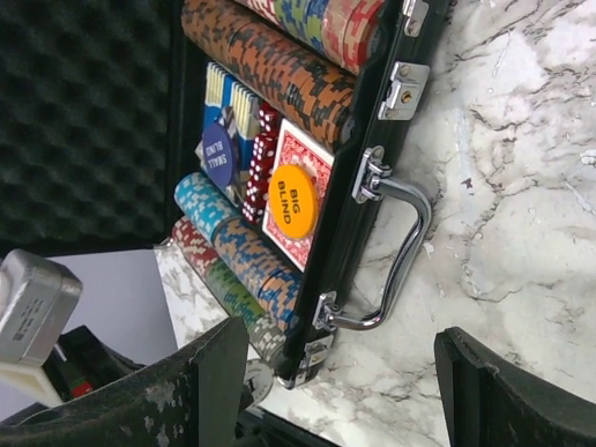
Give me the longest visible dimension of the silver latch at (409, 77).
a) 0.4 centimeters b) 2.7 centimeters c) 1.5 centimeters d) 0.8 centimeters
b
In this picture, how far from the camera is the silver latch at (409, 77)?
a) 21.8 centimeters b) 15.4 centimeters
a
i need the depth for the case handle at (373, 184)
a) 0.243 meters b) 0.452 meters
a
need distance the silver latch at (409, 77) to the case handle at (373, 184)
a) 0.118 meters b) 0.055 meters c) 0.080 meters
b
